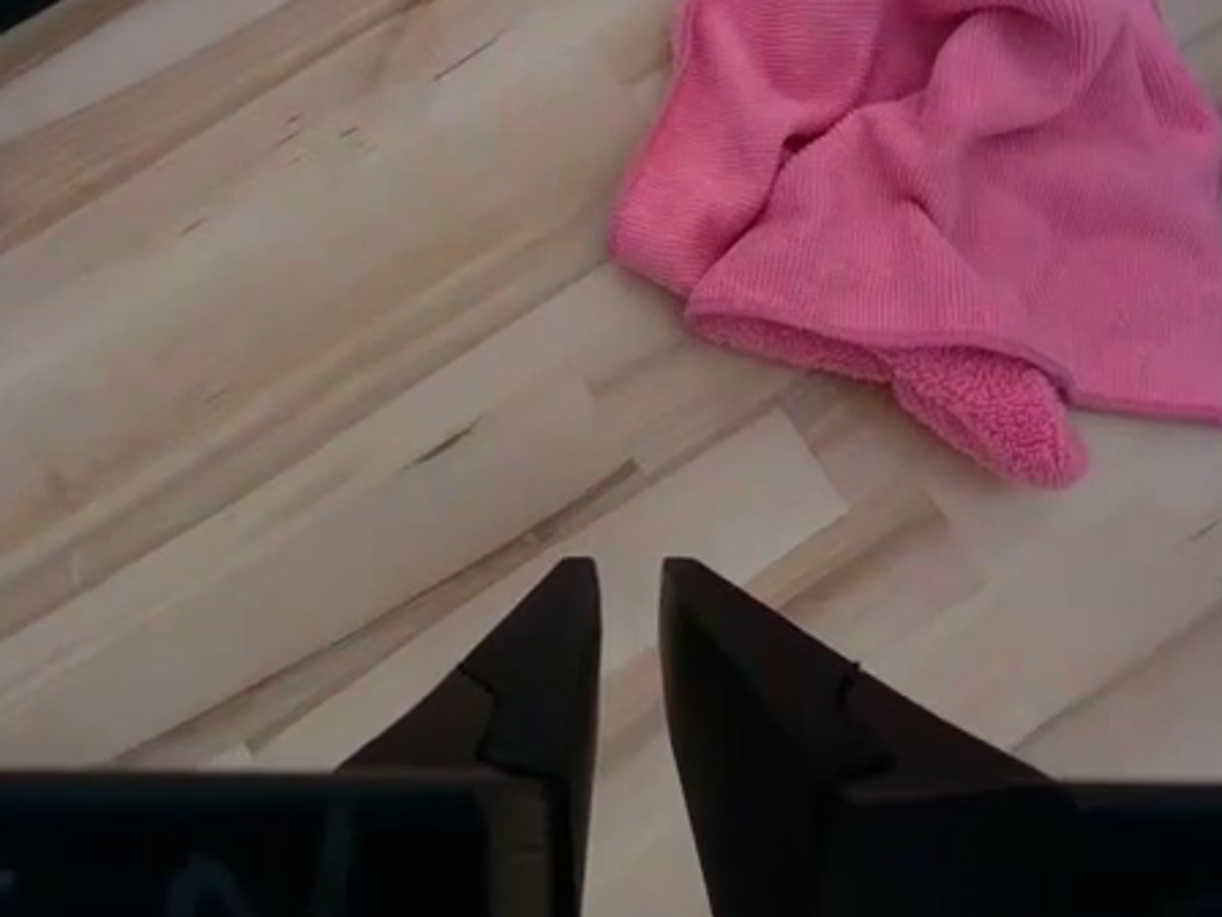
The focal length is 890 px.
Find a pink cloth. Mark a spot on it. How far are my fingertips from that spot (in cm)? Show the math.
Where the fingertips would meet: pixel (631, 609), depth ≈ 11.0 cm
Pink cloth: pixel (920, 208), depth ≈ 27.3 cm
Ahead = object depth - fingertip depth = 27.3 - 11.0 = 16.3 cm
Right of the fingertips ≈ 10.5 cm
Down from the fingertips ≈ -9.5 cm
Total distance = √(ahead² + right² + down²) = √(16.3² + 10.5² + (-9.5)²) = 21.6 cm
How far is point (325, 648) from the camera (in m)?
0.282
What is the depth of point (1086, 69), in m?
0.277
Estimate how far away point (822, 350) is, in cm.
28.0
